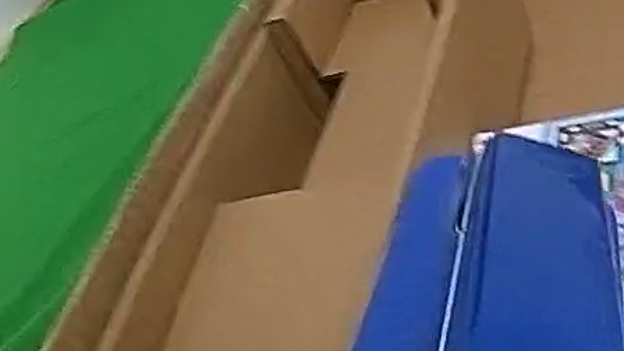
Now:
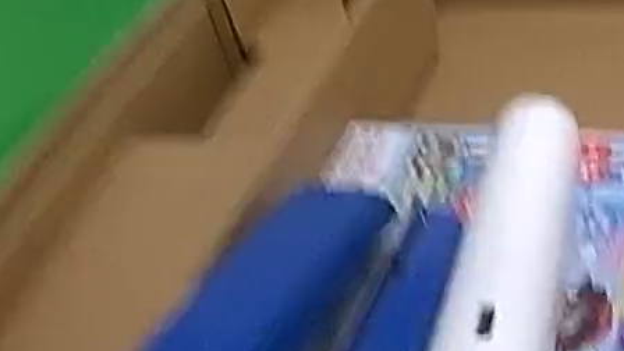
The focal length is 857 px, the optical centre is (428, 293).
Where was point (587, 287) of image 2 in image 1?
out of view
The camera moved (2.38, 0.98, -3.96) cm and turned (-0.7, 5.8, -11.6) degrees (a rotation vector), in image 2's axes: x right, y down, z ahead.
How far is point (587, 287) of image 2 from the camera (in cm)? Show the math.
Match in image 1: out of view, so can't triangulate
Depth ≈ 20.9 cm
